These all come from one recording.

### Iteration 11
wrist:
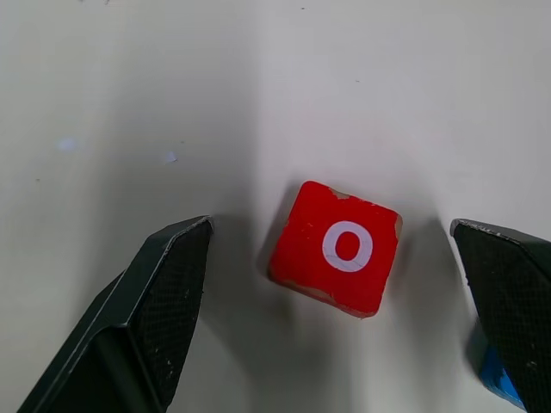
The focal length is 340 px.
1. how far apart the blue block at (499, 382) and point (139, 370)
About 92 millimeters
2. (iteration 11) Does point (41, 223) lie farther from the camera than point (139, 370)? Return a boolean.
True

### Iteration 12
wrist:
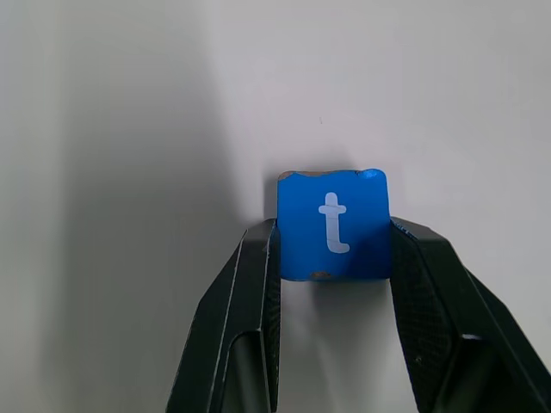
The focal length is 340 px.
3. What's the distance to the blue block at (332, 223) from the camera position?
About 95 millimeters
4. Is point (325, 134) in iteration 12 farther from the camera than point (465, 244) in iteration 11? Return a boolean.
True
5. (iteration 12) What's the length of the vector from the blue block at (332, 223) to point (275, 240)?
About 18 millimeters
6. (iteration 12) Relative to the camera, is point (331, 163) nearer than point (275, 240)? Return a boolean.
False
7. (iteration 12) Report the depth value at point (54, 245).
About 107 millimeters
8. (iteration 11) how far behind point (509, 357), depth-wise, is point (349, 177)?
About 39 millimeters
